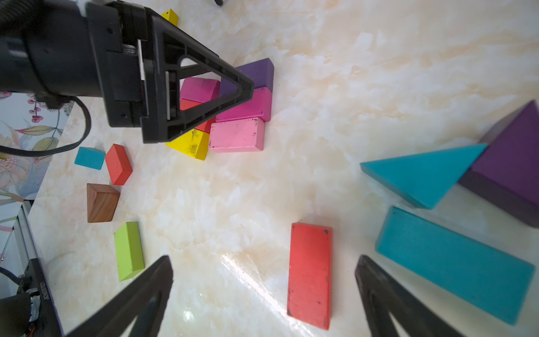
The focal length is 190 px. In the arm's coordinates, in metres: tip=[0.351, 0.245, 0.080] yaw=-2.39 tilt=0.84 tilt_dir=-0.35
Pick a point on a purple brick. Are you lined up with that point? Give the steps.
Purple brick: pixel (259, 70)
Where the gripper would land if lowered straight down: (296, 252)
Gap right in the picture ~ -0.030 m
Gap up in the picture ~ 0.157 m
Picture right, in the arm's axes = (cos(yaw), sin(yaw)) = (cos(-2.39), sin(-2.39)) = (-0.731, -0.683)
Picture up, in the arm's axes = (-sin(yaw), cos(yaw)) = (0.683, -0.731)
Move = gap right * picture right + gap up * picture up = -0.030 * (-0.731, -0.683) + 0.157 * (0.683, -0.731) = (0.129, -0.094) m
Target = tip + move = (0.351, 0.245) + (0.129, -0.094) = (0.480, 0.151) m
Distance to move = sqrt(0.129**2 + (-0.094)**2) = 0.160 m
Lined up (within 0.02 m)? 0.160 >= 0.02, so no
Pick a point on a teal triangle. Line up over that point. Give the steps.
Teal triangle: pixel (420, 177)
Where the gripper would land if lowered straight down: (296, 252)
Gap right in the picture ~ 0.078 m
Gap up in the picture ~ 0.044 m
Picture right, in the arm's axes = (cos(yaw), sin(yaw)) = (cos(-2.39), sin(-2.39)) = (-0.731, -0.683)
Picture up, in the arm's axes = (-sin(yaw), cos(yaw)) = (0.683, -0.731)
Move = gap right * picture right + gap up * picture up = 0.078 * (-0.731, -0.683) + 0.044 * (0.683, -0.731) = (-0.027, -0.085) m
Target = tip + move = (0.351, 0.245) + (-0.027, -0.085) = (0.324, 0.160) m
Distance to move = sqrt((-0.027)**2 + (-0.085)**2) = 0.089 m
Lined up before moving (within 0.02 m)? 0.089 >= 0.02, so no
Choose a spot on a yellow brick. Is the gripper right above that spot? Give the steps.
Yellow brick: pixel (191, 143)
Where the gripper would land if lowered straight down: (296, 252)
Gap right in the picture ~ -0.119 m
Gap up in the picture ~ 0.099 m
Picture right, in the arm's axes = (cos(yaw), sin(yaw)) = (cos(-2.39), sin(-2.39)) = (-0.731, -0.683)
Picture up, in the arm's axes = (-sin(yaw), cos(yaw)) = (0.683, -0.731)
Move = gap right * picture right + gap up * picture up = -0.119 * (-0.731, -0.683) + 0.099 * (0.683, -0.731) = (0.155, 0.009) m
Target = tip + move = (0.351, 0.245) + (0.155, 0.009) = (0.506, 0.254) m
Distance to move = sqrt(0.155**2 + 0.009**2) = 0.155 m
Lined up (within 0.02 m)? 0.155 >= 0.02, so no
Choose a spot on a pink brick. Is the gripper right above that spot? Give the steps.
Pink brick: pixel (234, 136)
Where the gripper would land if lowered straight down: (296, 252)
Gap right in the picture ~ -0.058 m
Gap up in the picture ~ 0.097 m
Picture right, in the arm's axes = (cos(yaw), sin(yaw)) = (cos(-2.39), sin(-2.39)) = (-0.731, -0.683)
Picture up, in the arm's axes = (-sin(yaw), cos(yaw)) = (0.683, -0.731)
Move = gap right * picture right + gap up * picture up = -0.058 * (-0.731, -0.683) + 0.097 * (0.683, -0.731) = (0.109, -0.031) m
Target = tip + move = (0.351, 0.245) + (0.109, -0.031) = (0.460, 0.214) m
Distance to move = sqrt(0.109**2 + (-0.031)**2) = 0.113 m
Lined up (within 0.02 m)? 0.113 >= 0.02, so no
